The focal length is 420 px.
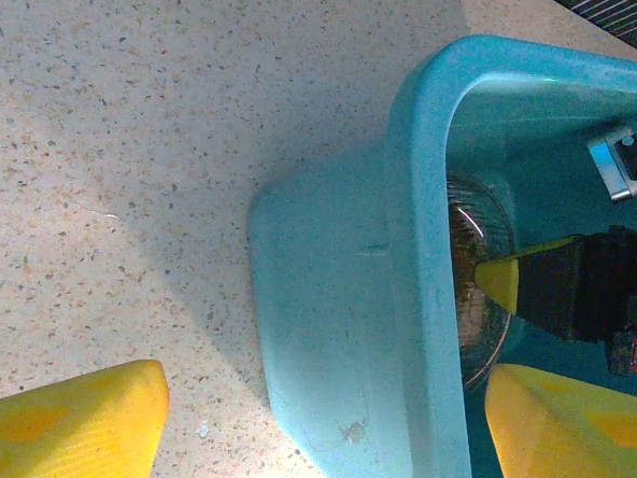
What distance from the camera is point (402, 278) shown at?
11.8 cm

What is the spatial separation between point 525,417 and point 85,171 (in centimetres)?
24.0

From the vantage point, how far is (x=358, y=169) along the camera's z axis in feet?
0.525

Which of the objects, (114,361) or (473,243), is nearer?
(114,361)

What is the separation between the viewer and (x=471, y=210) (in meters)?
0.323

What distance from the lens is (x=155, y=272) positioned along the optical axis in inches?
9.85

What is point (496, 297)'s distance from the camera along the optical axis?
10.76 inches

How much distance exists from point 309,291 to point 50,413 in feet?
0.454

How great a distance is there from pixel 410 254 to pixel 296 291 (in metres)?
0.109

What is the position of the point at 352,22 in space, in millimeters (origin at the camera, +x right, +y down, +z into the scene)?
(27, -173, 330)

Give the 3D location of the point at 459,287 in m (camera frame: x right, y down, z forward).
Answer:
(0.106, 0.037, 0.315)

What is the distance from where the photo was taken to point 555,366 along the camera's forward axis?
1.255 feet

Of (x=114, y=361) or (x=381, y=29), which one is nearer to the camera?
(x=114, y=361)

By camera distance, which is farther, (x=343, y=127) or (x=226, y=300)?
(x=343, y=127)

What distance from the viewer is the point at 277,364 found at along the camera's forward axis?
0.829ft

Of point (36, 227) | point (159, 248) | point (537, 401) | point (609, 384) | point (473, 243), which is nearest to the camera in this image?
point (537, 401)

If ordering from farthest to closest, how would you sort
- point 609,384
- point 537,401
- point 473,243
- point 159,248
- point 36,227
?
1. point 609,384
2. point 473,243
3. point 159,248
4. point 36,227
5. point 537,401

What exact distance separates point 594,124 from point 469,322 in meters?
0.158

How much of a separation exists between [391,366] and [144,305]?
6.35 inches

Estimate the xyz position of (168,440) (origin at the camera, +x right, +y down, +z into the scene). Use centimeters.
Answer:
(-9.0, 12.1, 25.2)

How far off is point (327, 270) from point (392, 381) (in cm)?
5.5

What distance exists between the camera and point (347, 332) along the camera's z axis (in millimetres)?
174

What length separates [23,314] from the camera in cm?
21.7
